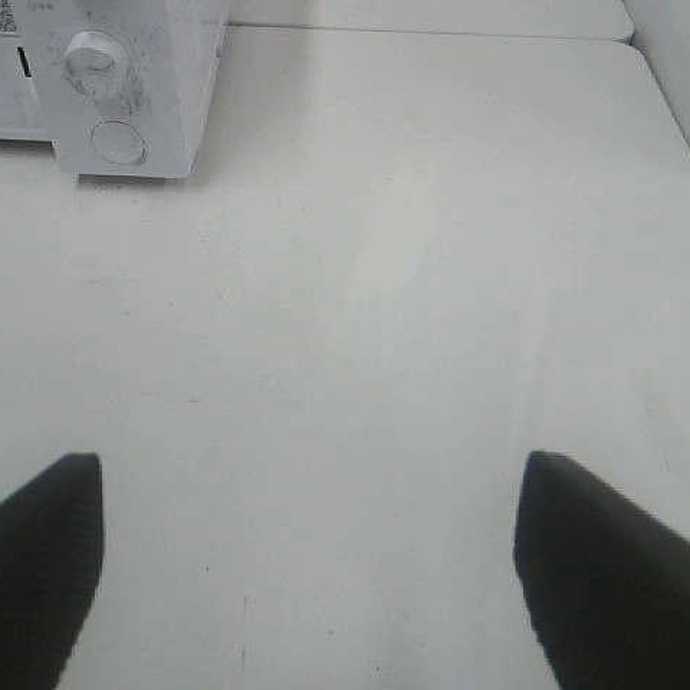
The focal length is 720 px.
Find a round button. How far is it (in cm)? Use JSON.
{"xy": [117, 140], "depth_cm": 49.1}
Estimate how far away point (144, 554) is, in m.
0.358
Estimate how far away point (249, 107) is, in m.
0.602
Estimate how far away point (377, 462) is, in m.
0.392
